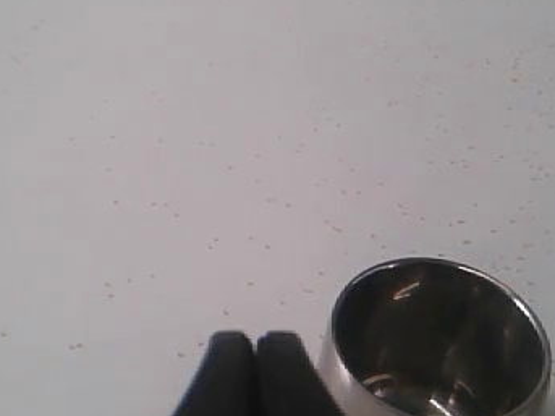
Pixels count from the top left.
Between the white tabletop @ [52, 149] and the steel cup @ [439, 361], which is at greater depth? The white tabletop.
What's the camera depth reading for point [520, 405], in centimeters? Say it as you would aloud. Twenty-five centimetres.
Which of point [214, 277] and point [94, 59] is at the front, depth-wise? Point [214, 277].
